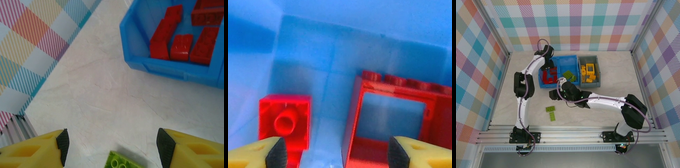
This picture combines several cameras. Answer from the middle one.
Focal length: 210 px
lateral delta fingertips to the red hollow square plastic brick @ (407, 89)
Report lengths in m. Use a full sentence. The lateral shift required before the jaws line up with the red hollow square plastic brick @ (407, 89) is 0.043 meters to the right.
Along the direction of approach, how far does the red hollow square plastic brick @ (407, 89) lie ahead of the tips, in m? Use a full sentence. The forward distance from the fingertips along the tool axis to the red hollow square plastic brick @ (407, 89) is 0.039 meters.
